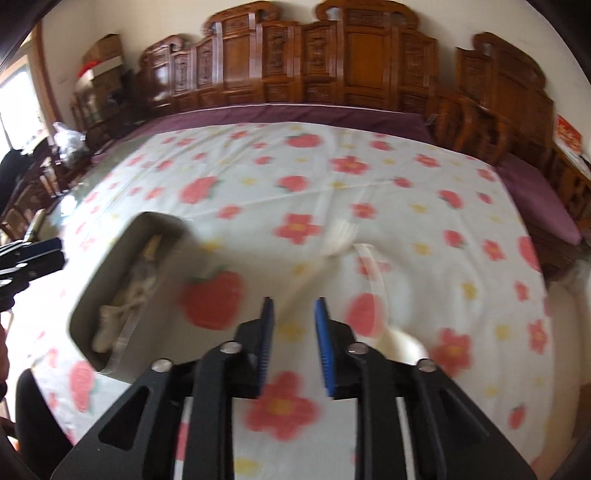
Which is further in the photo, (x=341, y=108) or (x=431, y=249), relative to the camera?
(x=341, y=108)

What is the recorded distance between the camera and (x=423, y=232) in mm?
278

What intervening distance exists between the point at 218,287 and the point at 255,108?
1.067 m

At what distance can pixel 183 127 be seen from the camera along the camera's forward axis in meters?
0.965

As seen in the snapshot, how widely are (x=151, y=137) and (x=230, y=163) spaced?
51.1cm

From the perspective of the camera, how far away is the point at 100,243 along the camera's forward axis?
0.320 metres

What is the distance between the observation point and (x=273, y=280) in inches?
9.93

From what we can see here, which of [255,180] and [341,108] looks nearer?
[255,180]

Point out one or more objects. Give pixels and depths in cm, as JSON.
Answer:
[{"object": "tray", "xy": [155, 317], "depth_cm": 19.8}]

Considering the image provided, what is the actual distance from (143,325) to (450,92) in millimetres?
993

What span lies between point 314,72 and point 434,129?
0.646 m

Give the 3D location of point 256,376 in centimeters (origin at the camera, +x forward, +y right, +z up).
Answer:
(6.9, -1.3, -4.4)

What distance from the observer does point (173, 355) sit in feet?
0.658

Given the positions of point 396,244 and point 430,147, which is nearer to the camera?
point 396,244

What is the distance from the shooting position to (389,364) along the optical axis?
0.069m

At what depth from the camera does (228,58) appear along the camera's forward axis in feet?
3.073

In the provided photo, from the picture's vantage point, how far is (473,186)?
13.49 inches

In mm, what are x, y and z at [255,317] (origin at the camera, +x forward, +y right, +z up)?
(226, -40, -71)
